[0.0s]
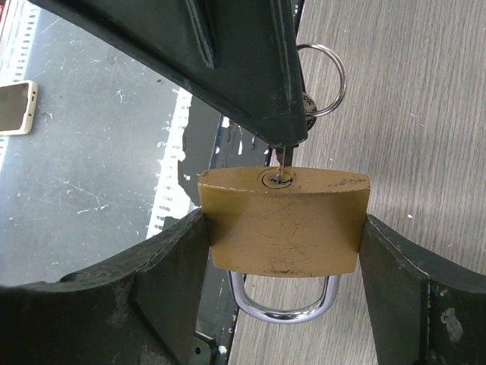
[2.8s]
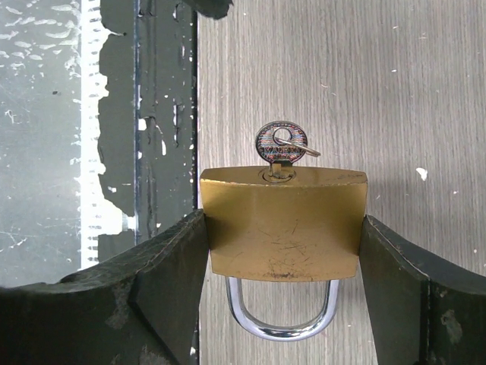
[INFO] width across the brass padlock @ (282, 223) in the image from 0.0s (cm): 6.5
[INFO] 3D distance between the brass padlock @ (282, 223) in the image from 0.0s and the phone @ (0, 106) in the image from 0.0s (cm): 59.1
